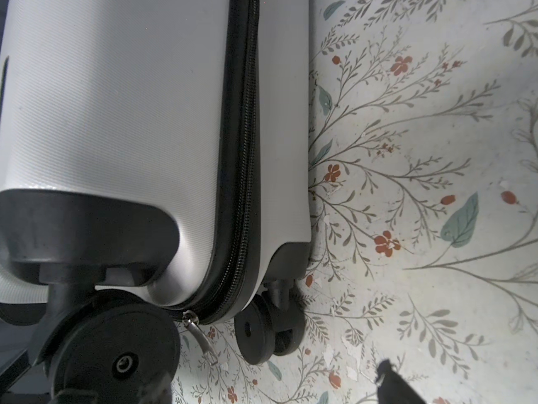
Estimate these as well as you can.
Q: A scan reads the image's pixels row by row starting from the top. Which does it reach first, the metal zipper slider at pixel (189, 317) or the luggage at pixel (142, 187)?
A: the luggage
Q: When packing items in order from the camera's right side to its left side, would the gripper be packed before the metal zipper slider at pixel (189, 317)?
A: yes
